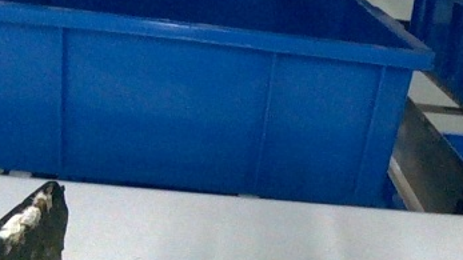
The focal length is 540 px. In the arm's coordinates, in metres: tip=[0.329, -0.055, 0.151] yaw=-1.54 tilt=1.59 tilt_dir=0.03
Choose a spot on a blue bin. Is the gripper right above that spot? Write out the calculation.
Blue bin: pixel (199, 82)
Spot straight below the gripper: below the picture
Offset right in the picture ≈ -0.028 m
Offset up in the picture ≈ 0.340 m
Picture right, in the arm's axes = (cos(yaw), sin(yaw)) = (cos(-1.54), sin(-1.54)) = (0.031, -1.000)
Picture up, in the arm's axes = (-sin(yaw), cos(yaw)) = (1.000, 0.031)
Move = offset right · picture right + offset up · picture up = -0.028 · (0.031, -1.000) + 0.340 · (1.000, 0.031) = (0.339, 0.039) m
Target = tip + move = (0.329, -0.055) + (0.339, 0.039) = (0.668, -0.016) m
Distance to move = √(0.339² + 0.039²) = 0.341 m
Lined up (within 0.02 m)? 0.341 ≥ 0.02, so no
